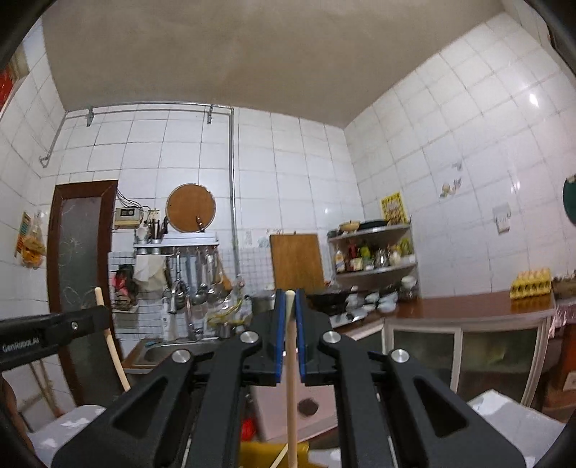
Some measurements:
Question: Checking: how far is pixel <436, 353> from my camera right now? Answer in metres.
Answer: around 0.9 metres

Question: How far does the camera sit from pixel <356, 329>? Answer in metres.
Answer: around 1.2 metres

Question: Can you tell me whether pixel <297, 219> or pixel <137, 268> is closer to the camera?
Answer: pixel <137, 268>

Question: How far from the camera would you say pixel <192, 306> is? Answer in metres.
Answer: around 1.3 metres

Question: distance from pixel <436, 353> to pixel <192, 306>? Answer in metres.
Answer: around 1.5 metres

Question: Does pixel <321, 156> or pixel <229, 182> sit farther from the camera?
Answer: pixel <321, 156>

